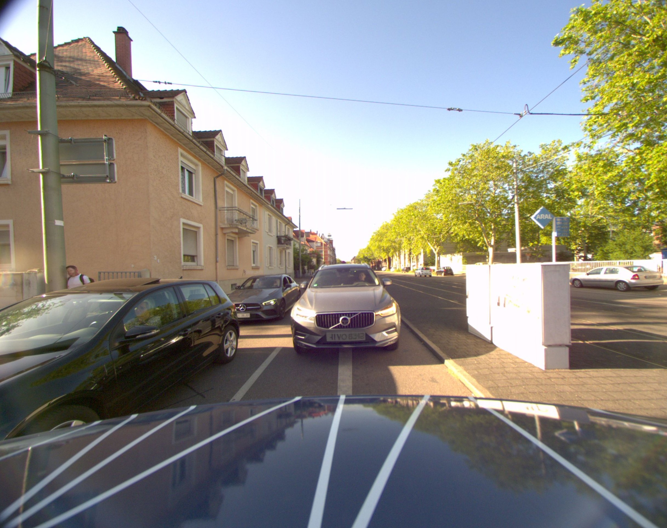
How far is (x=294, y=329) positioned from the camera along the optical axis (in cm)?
403

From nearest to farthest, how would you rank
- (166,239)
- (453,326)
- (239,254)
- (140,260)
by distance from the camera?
(453,326)
(140,260)
(166,239)
(239,254)

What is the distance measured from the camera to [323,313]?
3.96 metres

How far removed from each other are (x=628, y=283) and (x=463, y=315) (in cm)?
1322

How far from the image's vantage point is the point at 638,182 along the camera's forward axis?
1333cm

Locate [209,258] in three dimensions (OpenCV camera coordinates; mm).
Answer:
(-6591, -278, 13608)

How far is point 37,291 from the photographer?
6.15 meters

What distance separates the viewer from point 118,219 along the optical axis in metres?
9.60

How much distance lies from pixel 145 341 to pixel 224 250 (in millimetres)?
13112

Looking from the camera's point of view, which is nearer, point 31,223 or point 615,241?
point 31,223

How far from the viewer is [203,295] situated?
4154 millimetres

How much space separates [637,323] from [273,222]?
2451 cm

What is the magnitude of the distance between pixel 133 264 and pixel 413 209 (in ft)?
145

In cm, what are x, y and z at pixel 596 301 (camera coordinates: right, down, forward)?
(1034, 147, 932)

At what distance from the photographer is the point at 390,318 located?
4063mm

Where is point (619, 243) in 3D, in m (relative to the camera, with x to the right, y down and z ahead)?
(25.25, -1.84, 20.92)

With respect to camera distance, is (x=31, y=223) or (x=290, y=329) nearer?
(x=290, y=329)

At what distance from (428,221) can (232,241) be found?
3233cm

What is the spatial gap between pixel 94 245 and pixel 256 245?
38.9 feet

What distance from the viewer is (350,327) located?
3.95m

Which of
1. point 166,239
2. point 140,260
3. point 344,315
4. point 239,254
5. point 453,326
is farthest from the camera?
point 239,254

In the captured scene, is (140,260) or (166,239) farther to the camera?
(166,239)

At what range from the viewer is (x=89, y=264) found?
31.6ft
